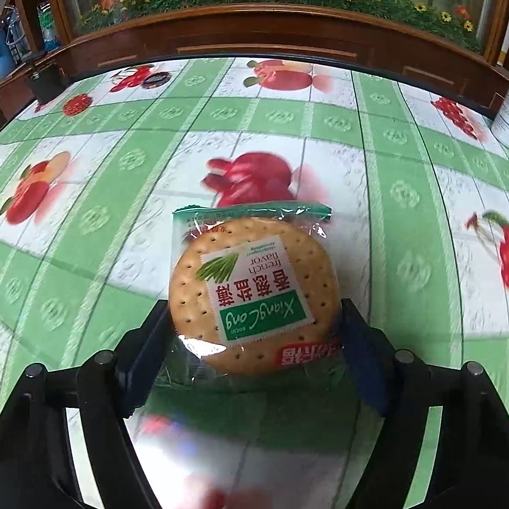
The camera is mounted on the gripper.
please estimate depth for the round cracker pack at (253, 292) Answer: Estimated at 10.6 centimeters.
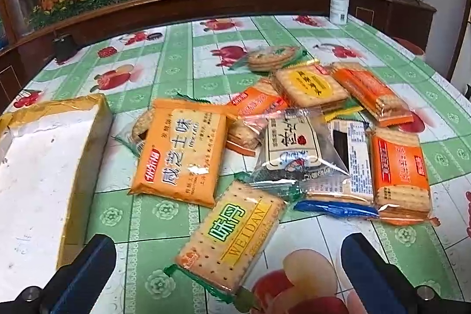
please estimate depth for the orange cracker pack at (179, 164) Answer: Estimated at 21.9 centimeters.
